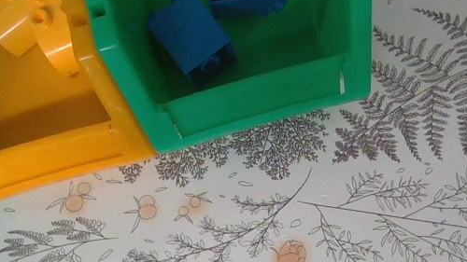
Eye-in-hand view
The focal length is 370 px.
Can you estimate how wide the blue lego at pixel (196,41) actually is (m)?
0.031 metres
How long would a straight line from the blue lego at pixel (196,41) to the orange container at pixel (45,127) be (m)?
0.116 metres
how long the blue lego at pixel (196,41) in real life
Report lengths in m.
0.046 metres
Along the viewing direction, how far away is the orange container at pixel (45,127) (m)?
0.229 metres
